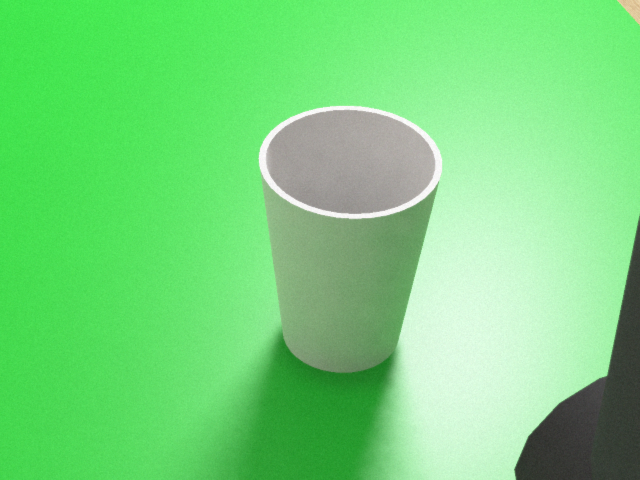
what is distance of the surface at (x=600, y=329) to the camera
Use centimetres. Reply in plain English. Depth: 77.1 centimeters.
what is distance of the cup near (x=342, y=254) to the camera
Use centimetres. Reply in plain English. Depth: 68.1 centimeters.
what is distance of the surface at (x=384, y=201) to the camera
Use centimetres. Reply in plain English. Depth: 74.5 centimeters.
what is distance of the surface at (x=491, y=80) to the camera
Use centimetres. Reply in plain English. Depth: 93.2 centimeters.
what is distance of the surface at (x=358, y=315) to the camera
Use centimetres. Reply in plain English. Depth: 71.2 centimeters.
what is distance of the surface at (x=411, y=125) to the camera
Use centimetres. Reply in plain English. Depth: 71.6 centimeters.
